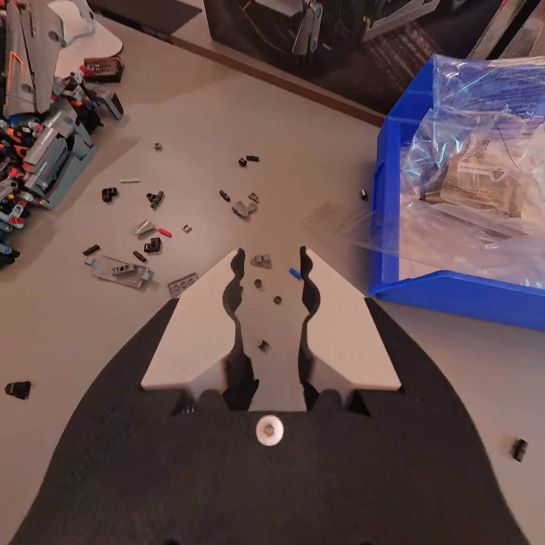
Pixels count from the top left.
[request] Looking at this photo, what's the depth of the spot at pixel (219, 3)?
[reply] 34.1cm.
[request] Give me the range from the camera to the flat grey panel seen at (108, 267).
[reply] 24.4cm.
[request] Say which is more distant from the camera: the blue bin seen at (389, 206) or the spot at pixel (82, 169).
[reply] The spot at pixel (82, 169).
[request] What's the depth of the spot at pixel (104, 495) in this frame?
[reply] 4.1cm.
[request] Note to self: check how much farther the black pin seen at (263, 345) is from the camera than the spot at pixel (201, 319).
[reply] 13.0cm.
